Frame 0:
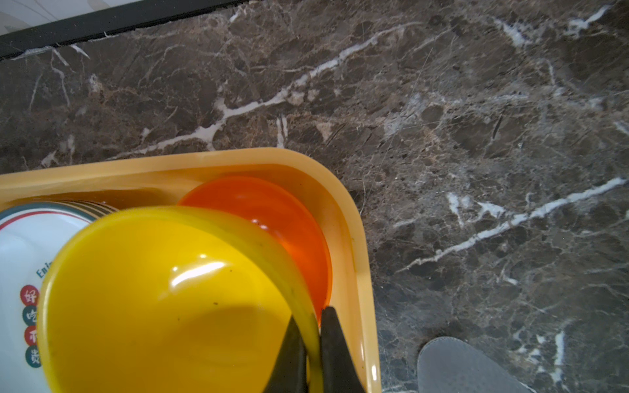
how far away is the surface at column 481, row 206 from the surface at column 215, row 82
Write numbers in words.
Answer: Twenty-four centimetres.
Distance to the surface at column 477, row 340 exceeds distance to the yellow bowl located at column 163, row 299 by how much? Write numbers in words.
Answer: Seven centimetres.
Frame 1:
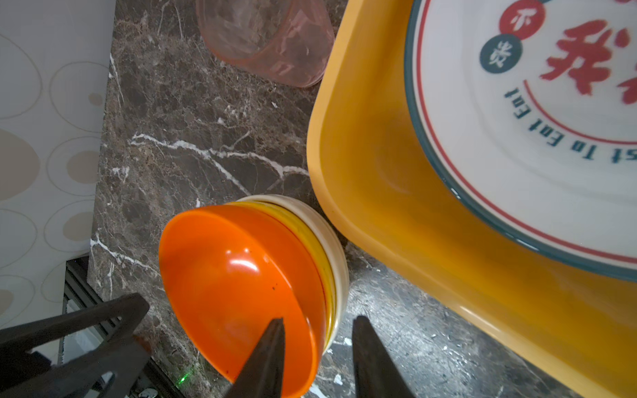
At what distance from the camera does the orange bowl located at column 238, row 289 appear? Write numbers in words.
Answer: Eighteen centimetres.
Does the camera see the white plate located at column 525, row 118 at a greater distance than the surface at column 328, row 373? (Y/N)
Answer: N.
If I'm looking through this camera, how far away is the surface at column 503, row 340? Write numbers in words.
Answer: Ten centimetres.
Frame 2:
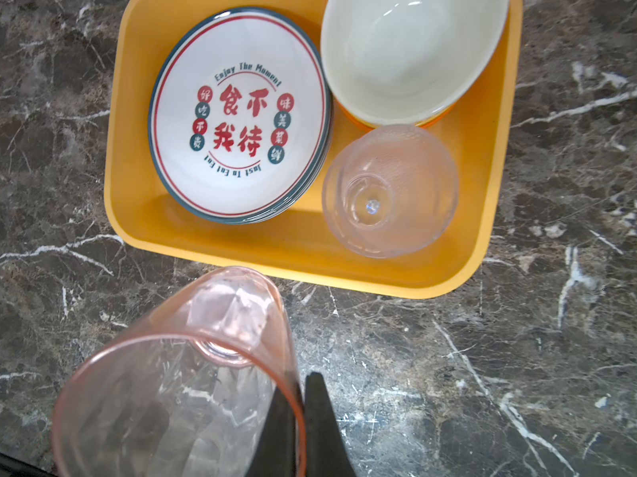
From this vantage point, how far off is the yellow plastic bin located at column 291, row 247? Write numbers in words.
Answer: Twenty-nine centimetres.
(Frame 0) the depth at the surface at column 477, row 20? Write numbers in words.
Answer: Seventeen centimetres.
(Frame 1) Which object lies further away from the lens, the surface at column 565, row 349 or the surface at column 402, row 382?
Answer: The surface at column 565, row 349.
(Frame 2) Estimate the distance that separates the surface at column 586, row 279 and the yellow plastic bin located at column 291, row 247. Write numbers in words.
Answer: Twenty-seven centimetres.
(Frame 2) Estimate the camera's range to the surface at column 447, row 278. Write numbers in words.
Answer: Twenty-one centimetres.
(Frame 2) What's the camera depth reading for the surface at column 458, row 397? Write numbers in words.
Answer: Twenty-seven centimetres.
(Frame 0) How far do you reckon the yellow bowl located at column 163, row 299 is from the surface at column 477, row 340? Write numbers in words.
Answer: Twenty-three centimetres.
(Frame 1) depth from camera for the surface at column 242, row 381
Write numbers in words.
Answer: Six centimetres.
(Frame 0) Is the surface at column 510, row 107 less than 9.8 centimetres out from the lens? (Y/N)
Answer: N.
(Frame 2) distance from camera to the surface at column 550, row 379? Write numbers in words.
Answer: Twenty-six centimetres.
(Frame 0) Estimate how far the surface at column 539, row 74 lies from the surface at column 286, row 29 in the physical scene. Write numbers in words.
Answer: Twenty centimetres.
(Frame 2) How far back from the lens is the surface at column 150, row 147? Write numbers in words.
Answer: Twenty-eight centimetres.
